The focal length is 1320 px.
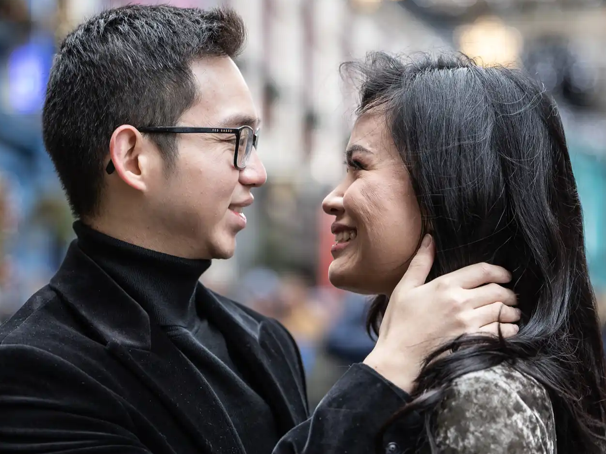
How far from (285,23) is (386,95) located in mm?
28725

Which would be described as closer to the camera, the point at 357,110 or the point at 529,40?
the point at 357,110

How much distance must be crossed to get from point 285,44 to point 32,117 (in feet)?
45.5

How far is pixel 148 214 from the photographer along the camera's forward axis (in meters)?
2.51

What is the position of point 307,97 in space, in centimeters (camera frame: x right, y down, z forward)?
(12, -314, 3190)

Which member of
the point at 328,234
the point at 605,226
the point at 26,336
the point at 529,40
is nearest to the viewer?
the point at 26,336

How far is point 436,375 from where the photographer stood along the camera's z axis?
7.41 ft

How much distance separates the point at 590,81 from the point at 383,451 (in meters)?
41.3

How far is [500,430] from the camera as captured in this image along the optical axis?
86.2 inches

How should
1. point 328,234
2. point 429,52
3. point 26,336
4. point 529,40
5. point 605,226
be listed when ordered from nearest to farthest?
point 26,336 → point 429,52 → point 328,234 → point 605,226 → point 529,40

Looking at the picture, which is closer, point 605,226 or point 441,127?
point 441,127

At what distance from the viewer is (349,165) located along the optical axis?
8.43 feet

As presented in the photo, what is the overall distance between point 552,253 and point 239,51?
750 millimetres

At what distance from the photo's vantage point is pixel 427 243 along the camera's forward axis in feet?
8.01

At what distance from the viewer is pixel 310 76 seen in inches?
1296

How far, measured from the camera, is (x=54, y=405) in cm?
219

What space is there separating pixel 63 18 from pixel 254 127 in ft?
50.6

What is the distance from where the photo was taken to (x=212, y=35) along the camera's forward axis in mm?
2543

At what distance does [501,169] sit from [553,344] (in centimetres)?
33

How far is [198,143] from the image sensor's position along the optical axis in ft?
8.22

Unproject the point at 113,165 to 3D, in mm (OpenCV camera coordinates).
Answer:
(-358, -116, 2478)

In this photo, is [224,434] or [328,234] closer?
[224,434]

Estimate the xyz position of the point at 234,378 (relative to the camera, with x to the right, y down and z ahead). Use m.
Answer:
(-0.13, 0.30, 2.57)
